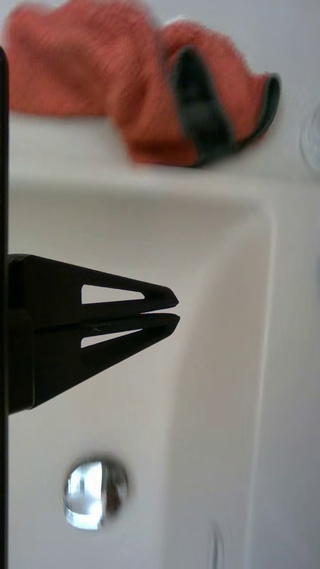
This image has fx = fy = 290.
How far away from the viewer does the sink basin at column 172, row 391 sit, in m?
Roughly 0.294 m.
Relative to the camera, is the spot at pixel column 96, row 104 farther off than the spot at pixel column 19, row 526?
No.
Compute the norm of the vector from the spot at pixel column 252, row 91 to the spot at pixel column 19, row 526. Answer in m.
Roughly 0.439 m.
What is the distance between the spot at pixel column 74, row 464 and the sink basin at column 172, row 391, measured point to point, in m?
Roughly 0.121 m.
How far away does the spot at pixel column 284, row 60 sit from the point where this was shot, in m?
Roughly 0.248 m.
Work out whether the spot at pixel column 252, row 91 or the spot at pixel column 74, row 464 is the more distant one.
The spot at pixel column 74, row 464.
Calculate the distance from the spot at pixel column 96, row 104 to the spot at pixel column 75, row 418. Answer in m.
Roughly 0.273 m.
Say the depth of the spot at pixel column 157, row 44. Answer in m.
Roughly 0.174 m.
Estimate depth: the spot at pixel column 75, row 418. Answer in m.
Roughly 0.278 m.
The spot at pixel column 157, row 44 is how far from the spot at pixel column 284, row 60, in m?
Roughly 0.141 m.
